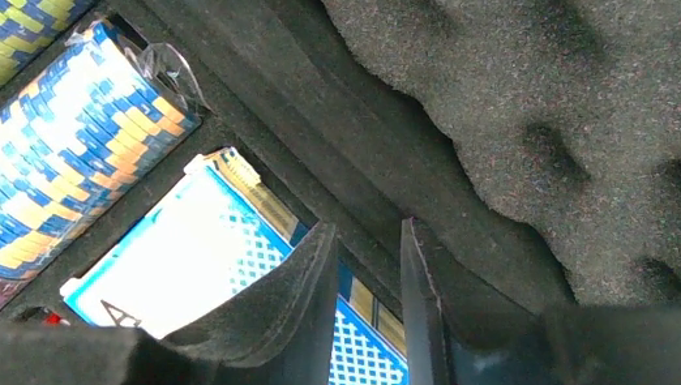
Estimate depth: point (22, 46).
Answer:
157 millimetres or so.
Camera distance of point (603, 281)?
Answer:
154 millimetres or so.
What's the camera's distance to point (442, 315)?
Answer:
The depth is 87 millimetres.
